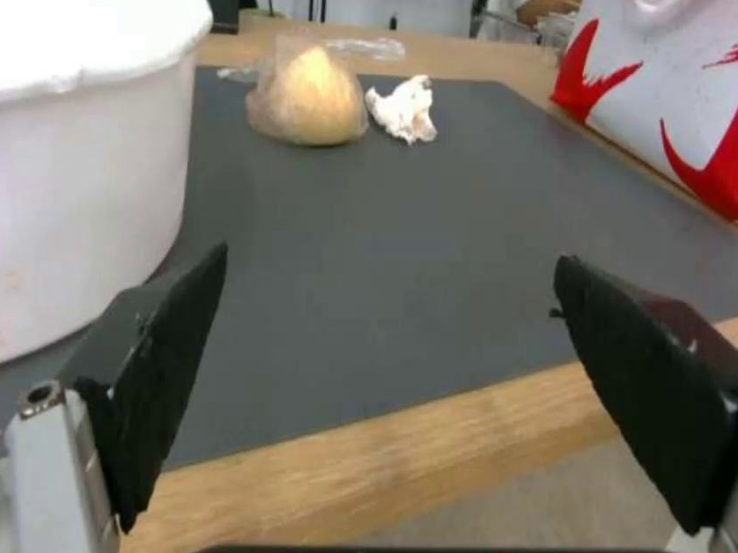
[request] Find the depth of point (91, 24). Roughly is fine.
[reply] 0.25 m
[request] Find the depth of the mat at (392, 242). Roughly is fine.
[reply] 0.27 m
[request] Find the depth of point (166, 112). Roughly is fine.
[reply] 0.18 m
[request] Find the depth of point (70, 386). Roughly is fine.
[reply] 0.07 m
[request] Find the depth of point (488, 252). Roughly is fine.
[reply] 0.28 m
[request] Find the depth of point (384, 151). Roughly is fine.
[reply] 0.37 m
